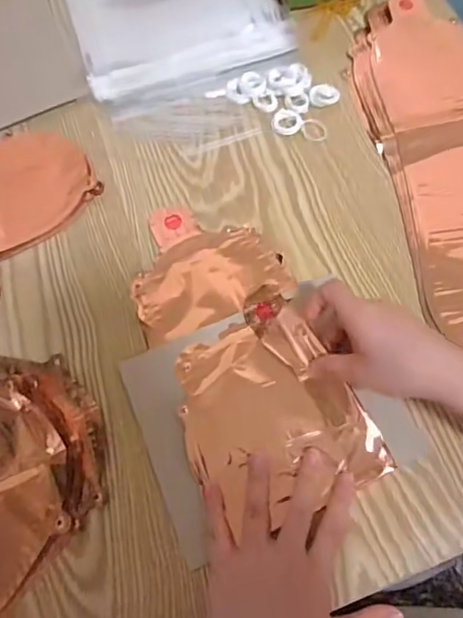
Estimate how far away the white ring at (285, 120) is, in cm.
48.6
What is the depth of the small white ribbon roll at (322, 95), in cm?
49.8
